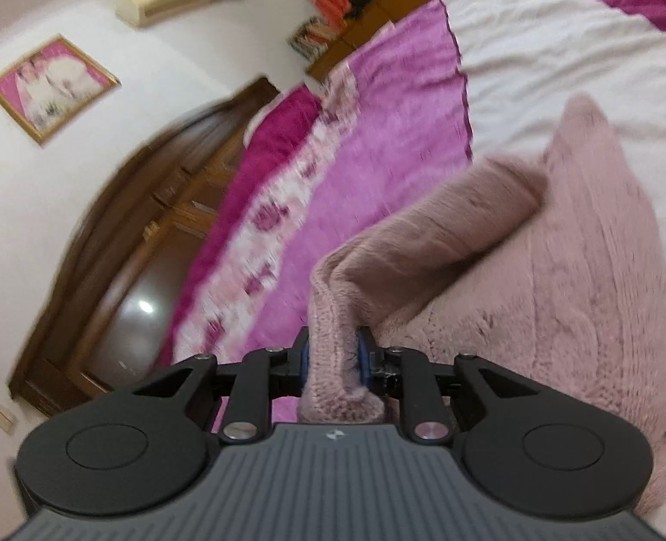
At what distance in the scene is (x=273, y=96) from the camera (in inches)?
73.03

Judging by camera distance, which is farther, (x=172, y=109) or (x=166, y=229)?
(x=172, y=109)

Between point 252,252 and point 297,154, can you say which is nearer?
point 252,252

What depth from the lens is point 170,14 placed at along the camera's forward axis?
1.528 m

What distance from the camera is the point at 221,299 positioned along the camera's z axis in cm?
70.9

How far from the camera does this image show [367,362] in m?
0.102

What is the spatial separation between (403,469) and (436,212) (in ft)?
0.434

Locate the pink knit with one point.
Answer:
[554, 269]

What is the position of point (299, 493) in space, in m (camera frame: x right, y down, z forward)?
(-0.005, 0.035, 0.042)

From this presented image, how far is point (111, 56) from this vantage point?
121.9 centimetres

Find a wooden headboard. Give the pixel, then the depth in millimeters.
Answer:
(135, 230), 1111 millimeters

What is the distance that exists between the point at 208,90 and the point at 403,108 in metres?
1.511

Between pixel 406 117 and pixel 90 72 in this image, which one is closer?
pixel 406 117

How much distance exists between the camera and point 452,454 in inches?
1.99

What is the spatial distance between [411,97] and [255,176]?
0.558 m

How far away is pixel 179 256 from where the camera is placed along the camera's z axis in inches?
43.54

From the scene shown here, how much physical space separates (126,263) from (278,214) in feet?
2.221

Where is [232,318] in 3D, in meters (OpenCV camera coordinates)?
(-0.209, 0.101, 0.646)

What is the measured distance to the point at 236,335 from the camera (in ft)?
1.893
